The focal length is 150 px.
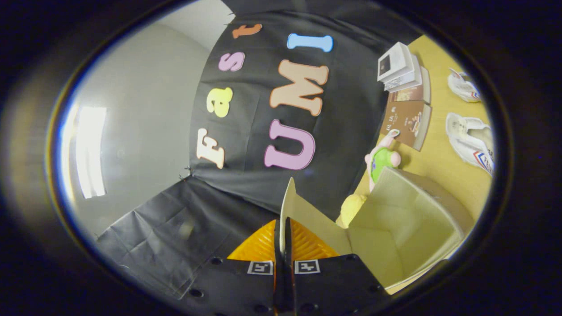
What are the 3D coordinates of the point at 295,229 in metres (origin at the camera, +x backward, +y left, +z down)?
(-0.113, -0.012, 0.071)

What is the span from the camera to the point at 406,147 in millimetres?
375

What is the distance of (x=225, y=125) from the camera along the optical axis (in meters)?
0.98

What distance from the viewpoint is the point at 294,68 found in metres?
0.75

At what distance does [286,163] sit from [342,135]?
410 millimetres

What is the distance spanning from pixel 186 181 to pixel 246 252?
1.33 metres

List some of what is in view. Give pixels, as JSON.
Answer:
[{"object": "brown hardcover book", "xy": [407, 122]}, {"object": "beige cardboard storage box", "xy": [409, 229]}]

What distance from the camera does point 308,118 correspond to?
0.83 m

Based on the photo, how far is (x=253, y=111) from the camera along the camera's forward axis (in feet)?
2.96

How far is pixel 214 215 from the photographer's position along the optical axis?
828mm

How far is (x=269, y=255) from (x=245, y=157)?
3.195 feet

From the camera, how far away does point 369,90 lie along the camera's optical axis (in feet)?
2.20

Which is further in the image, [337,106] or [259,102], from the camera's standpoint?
[259,102]

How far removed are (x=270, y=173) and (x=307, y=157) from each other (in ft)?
0.93

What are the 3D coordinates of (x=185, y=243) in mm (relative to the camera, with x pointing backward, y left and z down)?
(-558, 556, 552)

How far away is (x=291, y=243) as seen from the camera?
8.9cm

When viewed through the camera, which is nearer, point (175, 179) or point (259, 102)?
point (259, 102)

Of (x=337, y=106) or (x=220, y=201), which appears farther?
(x=220, y=201)
